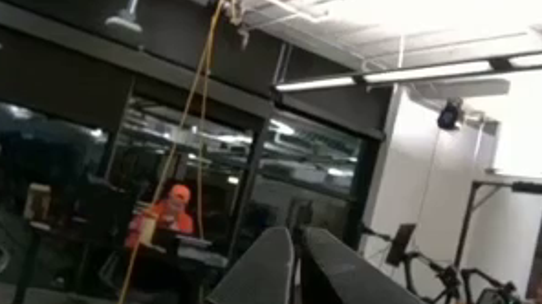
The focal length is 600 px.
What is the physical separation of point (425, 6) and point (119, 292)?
1751 millimetres

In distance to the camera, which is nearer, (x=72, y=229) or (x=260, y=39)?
(x=72, y=229)

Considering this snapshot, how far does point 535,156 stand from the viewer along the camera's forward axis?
122.37 inches

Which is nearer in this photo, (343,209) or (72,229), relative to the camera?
(72,229)

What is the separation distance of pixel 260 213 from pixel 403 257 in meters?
0.705

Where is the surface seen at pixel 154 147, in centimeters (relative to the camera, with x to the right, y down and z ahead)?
(-51.2, -2.0, 260.6)

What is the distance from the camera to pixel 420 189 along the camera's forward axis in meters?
3.126

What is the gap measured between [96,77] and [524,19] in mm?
1758

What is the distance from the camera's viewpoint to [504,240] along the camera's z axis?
3.101 metres

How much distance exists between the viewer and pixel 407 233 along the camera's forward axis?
8.813ft

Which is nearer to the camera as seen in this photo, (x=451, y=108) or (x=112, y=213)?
(x=112, y=213)

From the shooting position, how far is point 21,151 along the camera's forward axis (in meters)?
2.292

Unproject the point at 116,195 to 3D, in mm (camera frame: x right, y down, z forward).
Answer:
(-587, 162, 2240)

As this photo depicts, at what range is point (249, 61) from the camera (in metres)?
2.804

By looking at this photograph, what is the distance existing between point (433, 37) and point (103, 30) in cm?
145.5

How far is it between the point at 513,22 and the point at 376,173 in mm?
981

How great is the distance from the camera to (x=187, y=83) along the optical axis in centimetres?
264.7

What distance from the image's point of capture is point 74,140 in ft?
7.903

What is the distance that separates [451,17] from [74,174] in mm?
1696

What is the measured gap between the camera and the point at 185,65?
8.641 feet

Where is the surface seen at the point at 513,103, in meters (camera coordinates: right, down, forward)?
(1.251, -0.251, 3.147)
